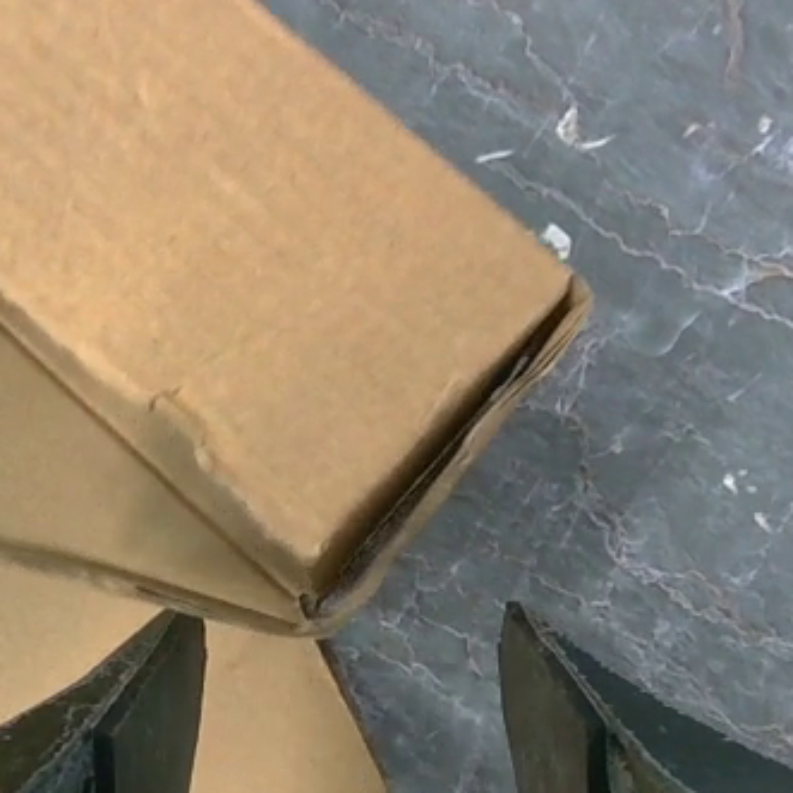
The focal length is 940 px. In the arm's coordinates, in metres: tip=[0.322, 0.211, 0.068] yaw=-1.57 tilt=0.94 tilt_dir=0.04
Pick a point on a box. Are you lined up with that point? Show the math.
Box: at (39, 322)
Where the gripper would land if it went straight down: (360, 613)
Gap right in the image ≈ -0.033 m
Gap up in the image ≈ 0.038 m
Image right, in the arm's axes = (cos(yaw), sin(yaw)) = (cos(-1.57), sin(-1.57)) = (0.001, -1.000)
Image up, in the arm's axes = (-sin(yaw), cos(yaw)) = (1.000, 0.001)
Move = gap right × image right + gap up × image up = -0.033 × (0.001, -1.000) + 0.038 × (1.000, 0.001) = (0.038, 0.033) m
Target = tip + move = (0.322, 0.211) + (0.038, 0.033) = (0.360, 0.244) m
Distance to move = √(0.038² + 0.033²) = 0.050 m
Lined up (within 0.02 m)? 0.050 ≥ 0.02, so no
